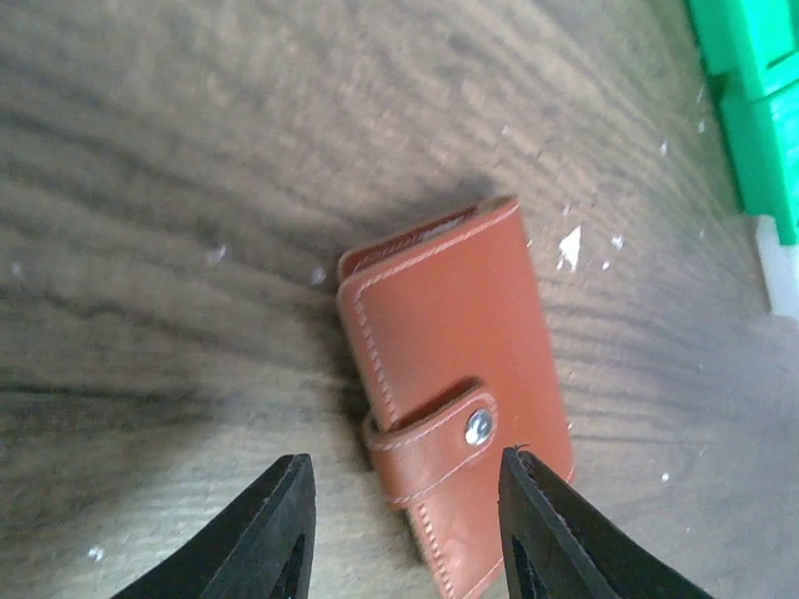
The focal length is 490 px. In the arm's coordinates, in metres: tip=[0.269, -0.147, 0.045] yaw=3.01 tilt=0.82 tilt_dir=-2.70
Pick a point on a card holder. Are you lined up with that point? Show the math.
Card holder: at (442, 317)
Spot straight below the gripper: (307, 439)
Error right in the picture ≈ 0.029 m
Error up in the picture ≈ 0.030 m
Picture right, in the arm's axes = (cos(yaw), sin(yaw)) = (cos(3.01), sin(3.01)) = (-0.991, 0.131)
Picture up, in the arm's axes = (-sin(yaw), cos(yaw)) = (-0.131, -0.991)
Move = error right × picture right + error up × picture up = 0.029 × (-0.991, 0.131) + 0.030 × (-0.131, -0.991) = (-0.033, -0.026) m
Target = tip + move = (0.269, -0.147) + (-0.033, -0.026) = (0.236, -0.173) m
Distance to move = √((-0.033)² + (-0.026)²) = 0.042 m
Lined up (within 0.02 m)? 0.042 ≥ 0.02, so no
